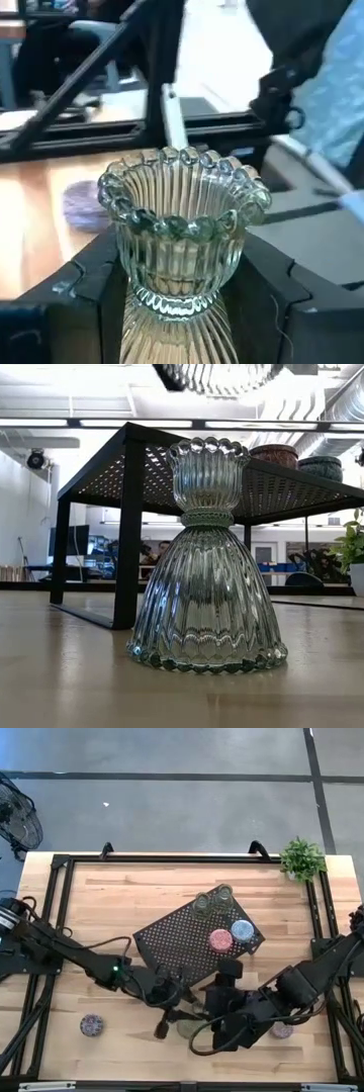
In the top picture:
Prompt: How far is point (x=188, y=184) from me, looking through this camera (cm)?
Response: 9.3 cm

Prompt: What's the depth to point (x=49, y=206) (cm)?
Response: 37.5 cm

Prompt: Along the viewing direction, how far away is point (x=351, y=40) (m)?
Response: 2.161 m

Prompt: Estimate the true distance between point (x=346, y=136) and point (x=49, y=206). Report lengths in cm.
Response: 213.7 cm

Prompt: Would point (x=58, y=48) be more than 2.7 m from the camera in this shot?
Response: no

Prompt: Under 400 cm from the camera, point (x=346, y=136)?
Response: yes

